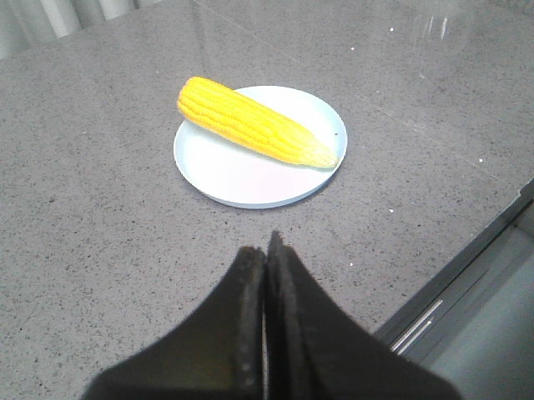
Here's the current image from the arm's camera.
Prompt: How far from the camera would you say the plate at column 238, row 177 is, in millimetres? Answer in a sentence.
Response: The camera is separated from the plate at column 238, row 177 by 418mm.

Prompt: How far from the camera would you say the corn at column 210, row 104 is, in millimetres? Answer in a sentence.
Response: The camera is separated from the corn at column 210, row 104 by 422mm.

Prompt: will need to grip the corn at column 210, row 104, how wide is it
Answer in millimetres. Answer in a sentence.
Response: The corn at column 210, row 104 is approximately 45mm in width.

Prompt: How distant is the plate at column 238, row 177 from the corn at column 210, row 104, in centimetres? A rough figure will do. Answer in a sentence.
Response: The actual distance between the corn at column 210, row 104 and the plate at column 238, row 177 is close to 8cm.

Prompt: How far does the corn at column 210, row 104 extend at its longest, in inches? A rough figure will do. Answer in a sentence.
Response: The object referred to as the corn at column 210, row 104 is roughly 7in long.

